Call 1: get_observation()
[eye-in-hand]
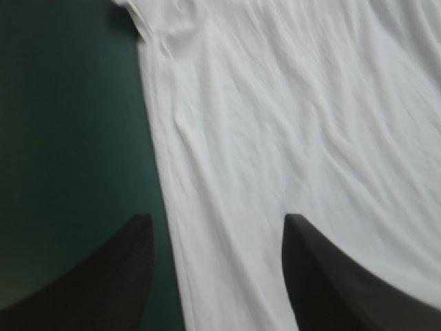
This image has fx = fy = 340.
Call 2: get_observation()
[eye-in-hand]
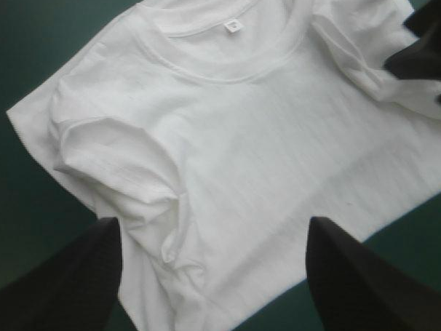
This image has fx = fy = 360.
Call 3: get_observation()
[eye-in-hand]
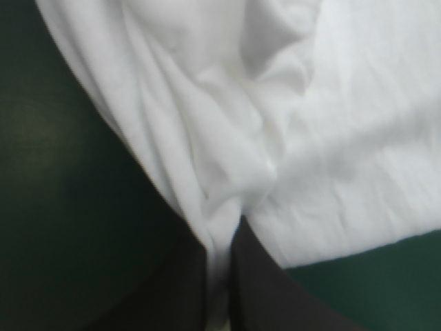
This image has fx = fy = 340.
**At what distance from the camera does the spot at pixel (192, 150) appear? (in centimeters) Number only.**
10.1

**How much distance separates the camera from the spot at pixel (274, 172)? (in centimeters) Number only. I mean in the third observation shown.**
10.4

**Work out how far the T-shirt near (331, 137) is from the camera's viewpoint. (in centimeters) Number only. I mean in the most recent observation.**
10.4

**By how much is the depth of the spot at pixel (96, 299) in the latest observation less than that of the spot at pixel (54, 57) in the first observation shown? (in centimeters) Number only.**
19.9

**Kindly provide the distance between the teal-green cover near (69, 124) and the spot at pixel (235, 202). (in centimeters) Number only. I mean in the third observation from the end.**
16.0

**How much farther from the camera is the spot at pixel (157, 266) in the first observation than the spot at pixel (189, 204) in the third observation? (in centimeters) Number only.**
17.6

